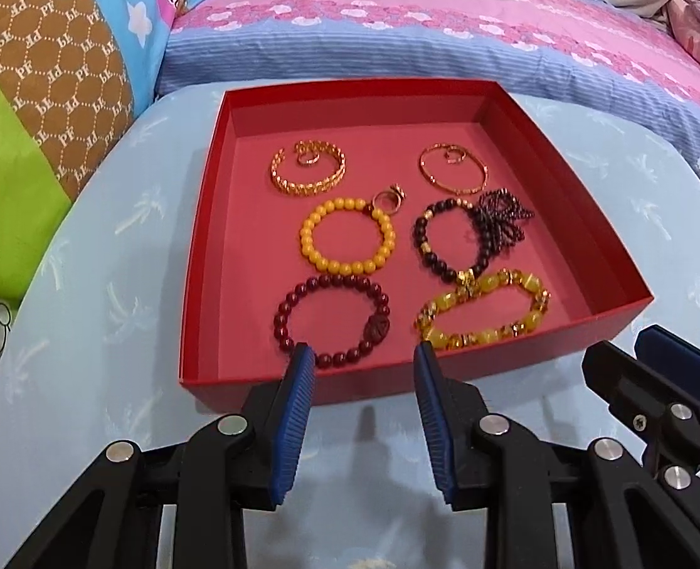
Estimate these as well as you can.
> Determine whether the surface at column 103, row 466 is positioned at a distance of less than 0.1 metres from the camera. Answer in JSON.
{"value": true}
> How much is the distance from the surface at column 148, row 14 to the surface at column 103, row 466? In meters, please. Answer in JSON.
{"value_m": 0.488}
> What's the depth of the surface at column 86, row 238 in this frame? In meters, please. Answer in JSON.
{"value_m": 0.250}
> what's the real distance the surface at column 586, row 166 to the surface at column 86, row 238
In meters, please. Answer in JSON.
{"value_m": 0.442}
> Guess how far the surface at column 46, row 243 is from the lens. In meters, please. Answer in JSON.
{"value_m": 0.251}
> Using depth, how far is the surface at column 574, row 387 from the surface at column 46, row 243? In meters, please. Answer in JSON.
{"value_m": 0.402}
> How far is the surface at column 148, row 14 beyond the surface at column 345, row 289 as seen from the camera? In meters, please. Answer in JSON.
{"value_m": 0.105}
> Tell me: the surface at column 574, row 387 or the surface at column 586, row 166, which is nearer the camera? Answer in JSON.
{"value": "surface at column 574, row 387"}
